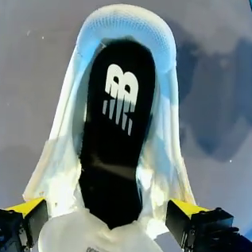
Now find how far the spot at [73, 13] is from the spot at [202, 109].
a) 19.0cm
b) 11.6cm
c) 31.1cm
a) 19.0cm

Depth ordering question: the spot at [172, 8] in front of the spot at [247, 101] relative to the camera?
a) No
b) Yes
b) Yes

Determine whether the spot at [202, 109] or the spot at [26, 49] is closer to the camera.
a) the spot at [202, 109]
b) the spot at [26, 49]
b) the spot at [26, 49]

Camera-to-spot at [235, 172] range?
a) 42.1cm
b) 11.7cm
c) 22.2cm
c) 22.2cm

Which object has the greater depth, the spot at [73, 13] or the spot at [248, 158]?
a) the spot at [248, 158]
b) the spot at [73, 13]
a) the spot at [248, 158]

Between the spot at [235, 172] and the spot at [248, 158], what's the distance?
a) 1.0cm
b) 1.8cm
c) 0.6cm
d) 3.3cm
d) 3.3cm

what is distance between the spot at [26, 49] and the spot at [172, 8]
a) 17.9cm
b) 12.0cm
a) 17.9cm

